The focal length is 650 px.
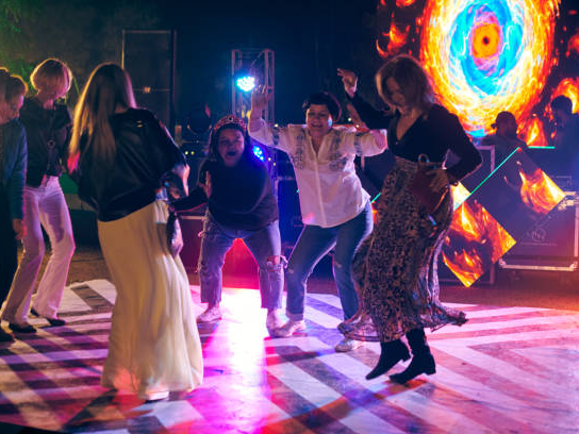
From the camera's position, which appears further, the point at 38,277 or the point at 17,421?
the point at 38,277

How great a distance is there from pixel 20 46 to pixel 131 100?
1197cm

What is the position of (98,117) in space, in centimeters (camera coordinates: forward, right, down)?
(342, -102, -53)

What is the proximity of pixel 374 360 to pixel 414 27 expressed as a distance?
8.90 metres

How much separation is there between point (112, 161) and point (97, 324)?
2.36 m

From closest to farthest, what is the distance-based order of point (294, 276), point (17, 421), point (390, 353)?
point (17, 421), point (390, 353), point (294, 276)

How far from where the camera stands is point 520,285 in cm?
777

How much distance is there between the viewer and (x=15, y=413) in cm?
337

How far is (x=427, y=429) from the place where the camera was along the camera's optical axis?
323 cm

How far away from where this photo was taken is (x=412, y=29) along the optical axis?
11992mm

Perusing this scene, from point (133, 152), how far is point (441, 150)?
1721 mm

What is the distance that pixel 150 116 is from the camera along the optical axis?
3.46 metres

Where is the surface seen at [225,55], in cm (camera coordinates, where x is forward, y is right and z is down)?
(1356, -135, -338)

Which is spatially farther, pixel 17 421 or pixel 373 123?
pixel 373 123

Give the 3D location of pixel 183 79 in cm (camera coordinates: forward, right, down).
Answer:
(1386, -227, -296)

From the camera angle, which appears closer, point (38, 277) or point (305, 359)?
point (305, 359)

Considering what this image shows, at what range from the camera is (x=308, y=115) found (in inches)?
187

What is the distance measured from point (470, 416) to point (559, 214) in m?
4.89

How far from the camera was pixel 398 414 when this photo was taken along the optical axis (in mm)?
3438

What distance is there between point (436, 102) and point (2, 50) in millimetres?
12044

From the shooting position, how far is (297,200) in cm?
817

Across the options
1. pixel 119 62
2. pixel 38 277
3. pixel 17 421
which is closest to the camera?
pixel 17 421

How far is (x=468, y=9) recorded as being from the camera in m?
11.5
